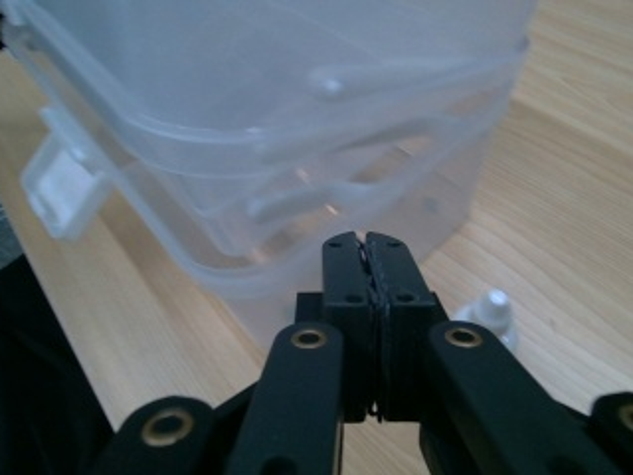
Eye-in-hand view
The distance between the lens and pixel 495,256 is 10.5 inches.
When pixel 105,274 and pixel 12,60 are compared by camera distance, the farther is pixel 12,60.
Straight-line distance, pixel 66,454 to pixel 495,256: 11.9 inches.
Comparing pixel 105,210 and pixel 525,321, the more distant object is pixel 105,210.
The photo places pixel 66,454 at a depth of 10.9 inches.
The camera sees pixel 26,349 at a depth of 12.8 inches.
